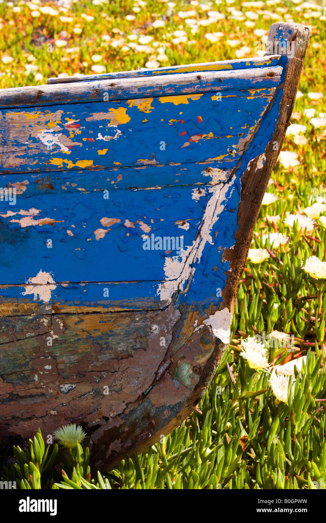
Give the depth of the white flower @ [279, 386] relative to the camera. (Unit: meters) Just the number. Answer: 1.40
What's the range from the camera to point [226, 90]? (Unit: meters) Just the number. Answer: 1.24
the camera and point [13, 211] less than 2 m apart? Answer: Yes
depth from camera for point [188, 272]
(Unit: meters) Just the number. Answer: 1.32
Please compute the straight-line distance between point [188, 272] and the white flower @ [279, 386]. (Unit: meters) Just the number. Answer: 0.34
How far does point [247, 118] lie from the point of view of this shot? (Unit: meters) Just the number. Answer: 1.25
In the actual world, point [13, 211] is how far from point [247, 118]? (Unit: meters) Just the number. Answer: 0.52
